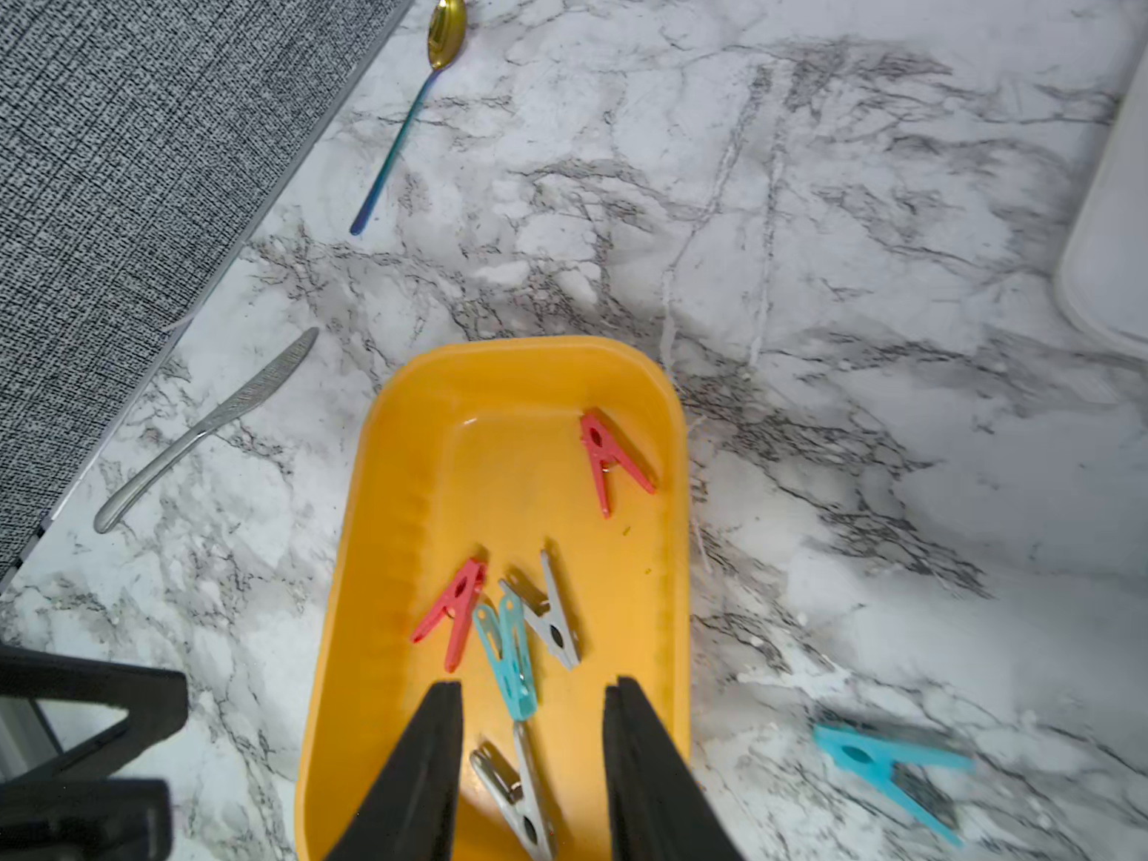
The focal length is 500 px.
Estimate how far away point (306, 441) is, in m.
0.355
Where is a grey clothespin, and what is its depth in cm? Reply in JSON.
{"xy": [517, 793], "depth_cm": 24.5}
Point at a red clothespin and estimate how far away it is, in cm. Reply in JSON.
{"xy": [453, 604], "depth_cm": 27.4}
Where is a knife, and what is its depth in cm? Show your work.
Position in the image: (265, 382)
Opposite edges: (94, 526), (314, 341)
Size in pixels = √((314 − 94)² + (526 − 341)²) = 287 px
Real size ≈ 22.1 cm
Distance = focal length × real size ÷ size in pixels = 500 × 22.1 ÷ 287 = 38.5 cm
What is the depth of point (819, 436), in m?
0.257
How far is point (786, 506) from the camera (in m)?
0.253
